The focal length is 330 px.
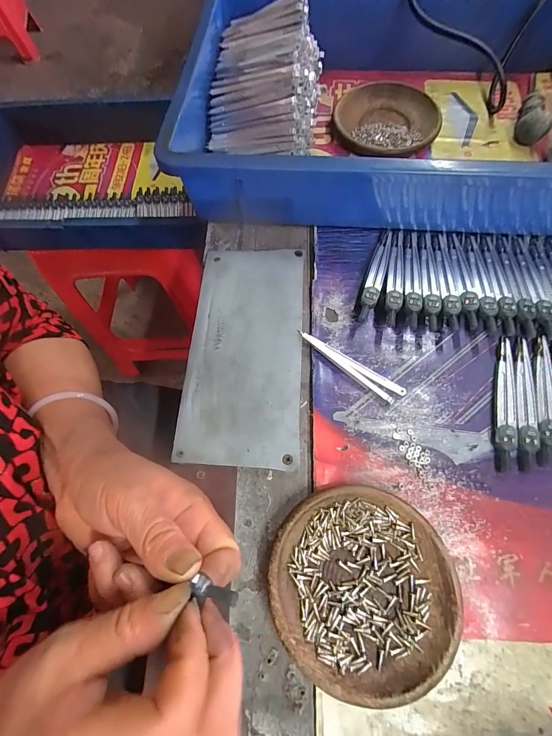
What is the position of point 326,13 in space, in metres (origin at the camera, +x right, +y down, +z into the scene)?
(0.061, -0.423, 0.398)

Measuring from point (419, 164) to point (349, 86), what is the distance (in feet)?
0.790

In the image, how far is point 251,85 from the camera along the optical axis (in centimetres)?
32.0

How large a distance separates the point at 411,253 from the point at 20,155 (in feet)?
2.449

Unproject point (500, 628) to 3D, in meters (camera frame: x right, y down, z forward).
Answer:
(0.140, 0.163, 0.208)

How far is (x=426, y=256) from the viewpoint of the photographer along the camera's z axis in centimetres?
30.8

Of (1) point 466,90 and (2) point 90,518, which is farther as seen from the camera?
(1) point 466,90

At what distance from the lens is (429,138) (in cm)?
35.3

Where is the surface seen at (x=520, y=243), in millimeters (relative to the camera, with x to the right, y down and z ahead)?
(227, -115, 309)

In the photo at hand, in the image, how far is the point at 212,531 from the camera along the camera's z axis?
0.196 m

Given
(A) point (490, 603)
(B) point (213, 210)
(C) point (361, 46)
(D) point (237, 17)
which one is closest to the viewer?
(A) point (490, 603)

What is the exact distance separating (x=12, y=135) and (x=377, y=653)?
0.937 meters

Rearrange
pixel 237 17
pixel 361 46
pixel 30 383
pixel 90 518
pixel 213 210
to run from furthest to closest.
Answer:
pixel 361 46 > pixel 237 17 > pixel 213 210 > pixel 30 383 > pixel 90 518

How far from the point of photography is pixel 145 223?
0.484 metres

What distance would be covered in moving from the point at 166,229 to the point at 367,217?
313 millimetres

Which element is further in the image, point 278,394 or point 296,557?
point 278,394

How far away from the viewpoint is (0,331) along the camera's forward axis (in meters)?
0.269

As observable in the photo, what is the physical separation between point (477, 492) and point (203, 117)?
0.422m

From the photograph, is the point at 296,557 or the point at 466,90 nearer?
the point at 296,557

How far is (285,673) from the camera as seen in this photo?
0.206 m

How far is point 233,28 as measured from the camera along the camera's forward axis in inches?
14.64

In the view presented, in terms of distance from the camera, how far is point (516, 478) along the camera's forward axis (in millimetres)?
242

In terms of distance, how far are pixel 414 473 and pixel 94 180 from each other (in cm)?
69.6
